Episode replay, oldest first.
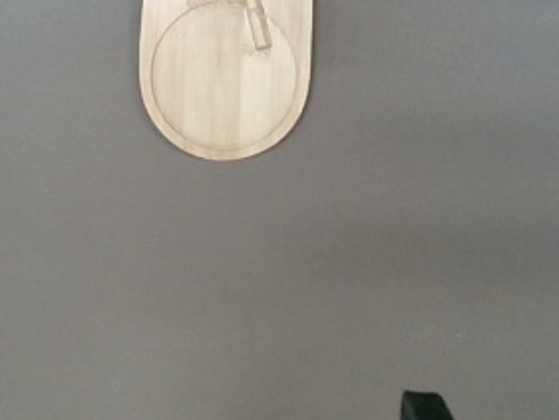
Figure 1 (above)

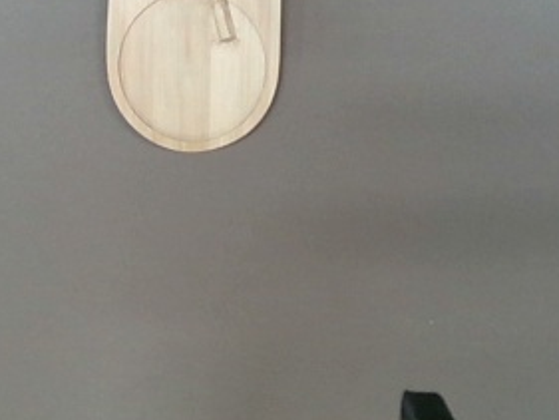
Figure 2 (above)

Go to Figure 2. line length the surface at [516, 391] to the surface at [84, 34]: 19 in
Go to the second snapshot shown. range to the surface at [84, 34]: 24 in
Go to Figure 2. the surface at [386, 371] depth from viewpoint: 27 in
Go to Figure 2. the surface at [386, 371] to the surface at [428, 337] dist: 2 in
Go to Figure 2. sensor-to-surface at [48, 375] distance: 27 in
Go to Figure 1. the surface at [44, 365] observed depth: 27 in
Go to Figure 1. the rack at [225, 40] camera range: 24 in
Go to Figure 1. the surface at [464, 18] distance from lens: 25 in
